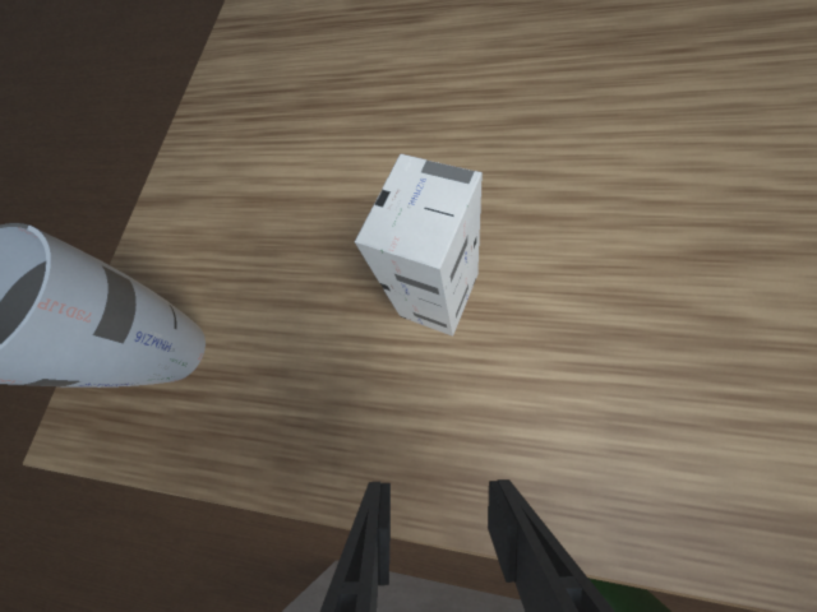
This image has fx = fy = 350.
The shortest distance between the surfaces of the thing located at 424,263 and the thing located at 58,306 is 6.1 inches.
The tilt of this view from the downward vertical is 22 deg.
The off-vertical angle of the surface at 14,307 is 4 deg.
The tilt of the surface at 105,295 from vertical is 3 deg.
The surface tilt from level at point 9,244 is 89 deg.
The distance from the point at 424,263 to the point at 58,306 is 7.4 inches.
